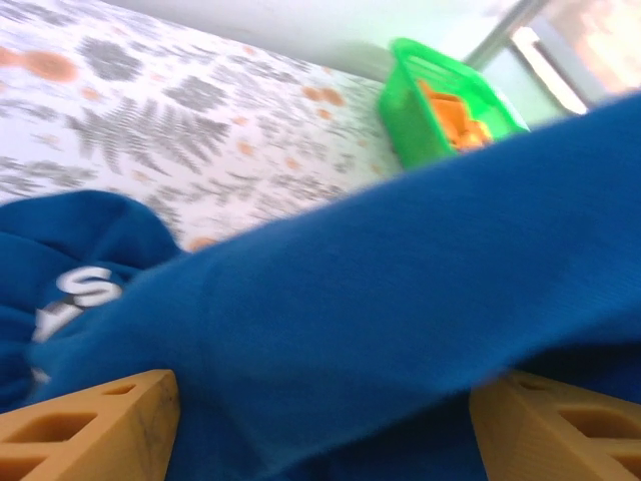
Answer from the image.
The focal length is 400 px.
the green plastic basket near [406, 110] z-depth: 55.7 centimetres
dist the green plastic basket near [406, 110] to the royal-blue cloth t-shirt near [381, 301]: 53.6 centimetres
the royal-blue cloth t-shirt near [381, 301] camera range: 7.1 centimetres
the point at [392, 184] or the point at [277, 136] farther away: the point at [277, 136]
